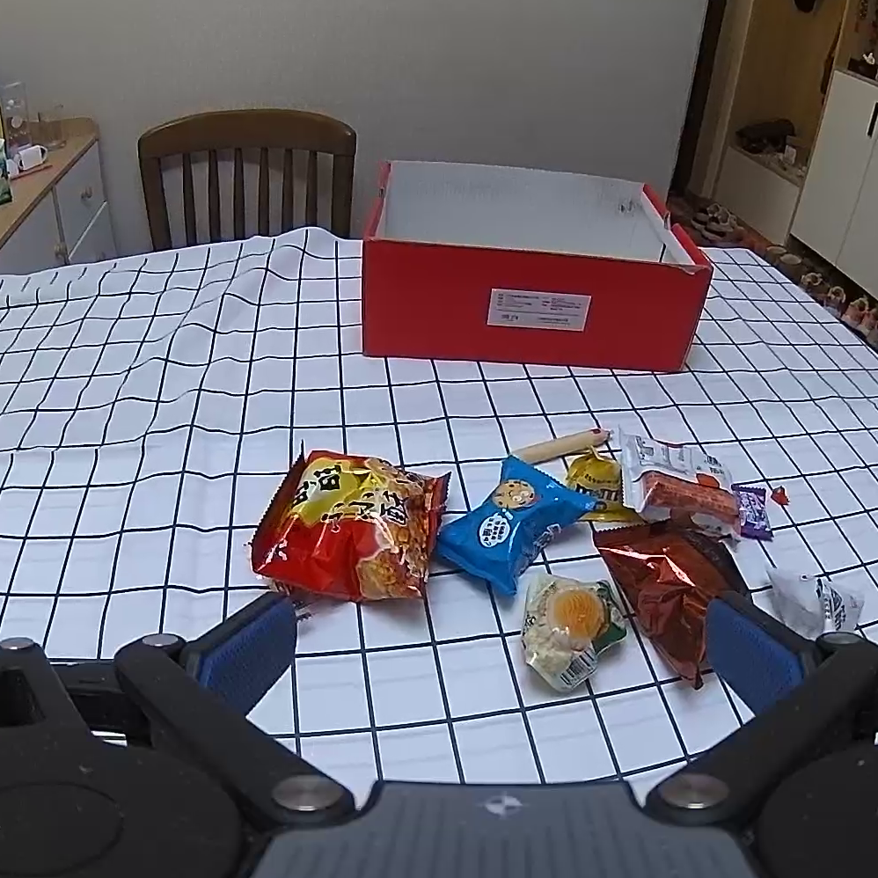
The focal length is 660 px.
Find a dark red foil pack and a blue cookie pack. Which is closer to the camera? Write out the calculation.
Dark red foil pack: at (667, 567), depth ≈ 33.7 cm
Blue cookie pack: at (491, 544), depth ≈ 37.7 cm
Compare the depths: 33.7 < 37.7
Closer to the camera: dark red foil pack
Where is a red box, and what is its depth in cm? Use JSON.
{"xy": [481, 261], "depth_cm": 49.0}
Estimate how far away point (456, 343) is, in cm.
54.3
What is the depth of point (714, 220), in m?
2.93
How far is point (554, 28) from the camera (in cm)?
118.4
